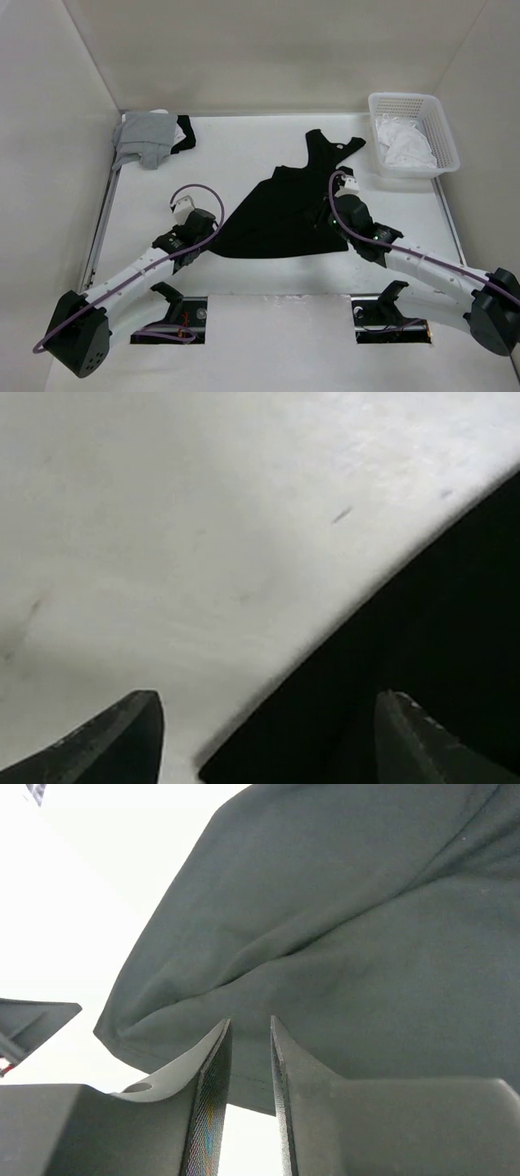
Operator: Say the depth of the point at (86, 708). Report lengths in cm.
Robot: That's 17.4 centimeters.
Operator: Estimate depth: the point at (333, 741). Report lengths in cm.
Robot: Approximately 18.4 centimeters.
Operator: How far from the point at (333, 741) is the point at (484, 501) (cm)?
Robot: About 7.3 centimeters, straight-line.
